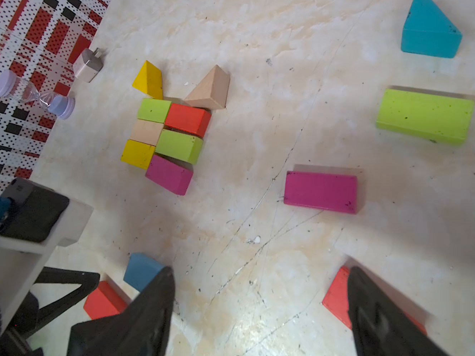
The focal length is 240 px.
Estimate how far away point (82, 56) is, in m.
0.45
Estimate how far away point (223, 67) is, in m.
0.32
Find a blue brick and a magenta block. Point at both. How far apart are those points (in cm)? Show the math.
Blue brick: pixel (432, 37), depth ≈ 19.1 cm
Magenta block: pixel (313, 189), depth ≈ 20.7 cm
Offset in the image plane ≈ 14.7 cm
Depth offset = 20.7 - 19.1 = 1.6 cm
Straight-line distance = sqrt(offset in the image plane^2 + depth offset^2) = sqrt(14.7^2 + 1.6^2) = 14.8 cm
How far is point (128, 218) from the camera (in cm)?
31.6
